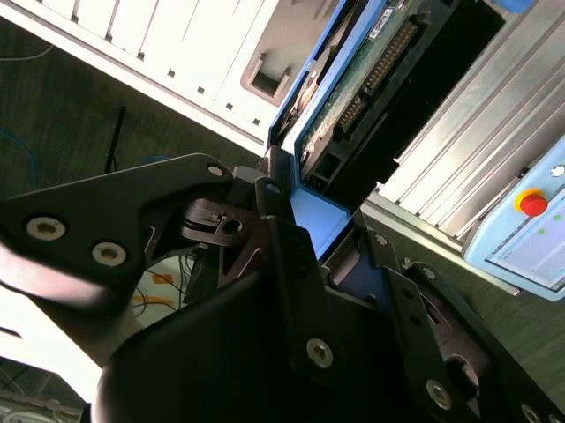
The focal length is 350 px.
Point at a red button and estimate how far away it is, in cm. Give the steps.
Pixel: (532, 204)
Edges: (526, 196), (542, 213)
Size in pixels = √((542 - 526)² + (213 - 196)²) = 23 px
Real size ≈ 2.9 cm
Depth = focal length · real size / size in pixels = 350 · 2.9 / 23 = 44.1 cm
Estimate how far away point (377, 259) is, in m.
0.113
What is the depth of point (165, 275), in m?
1.512
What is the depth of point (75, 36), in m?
0.409
